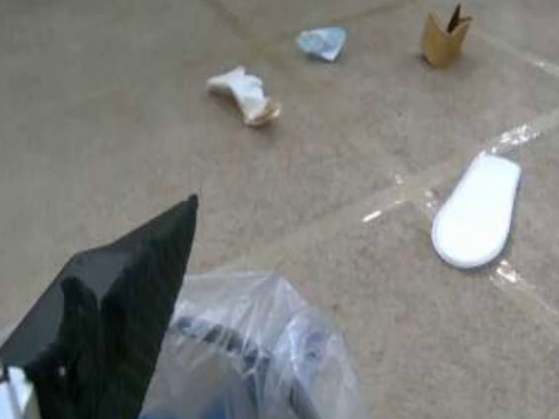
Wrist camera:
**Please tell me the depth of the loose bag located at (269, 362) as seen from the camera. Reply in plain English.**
23.6 centimeters from the camera.

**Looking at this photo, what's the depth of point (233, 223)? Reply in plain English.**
Looks like 80.3 centimeters.

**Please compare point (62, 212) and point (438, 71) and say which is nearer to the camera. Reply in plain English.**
Point (62, 212) is closer to the camera.

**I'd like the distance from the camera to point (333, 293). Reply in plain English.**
66.9 centimeters from the camera.

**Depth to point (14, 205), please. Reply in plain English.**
Looks like 89.3 centimeters.

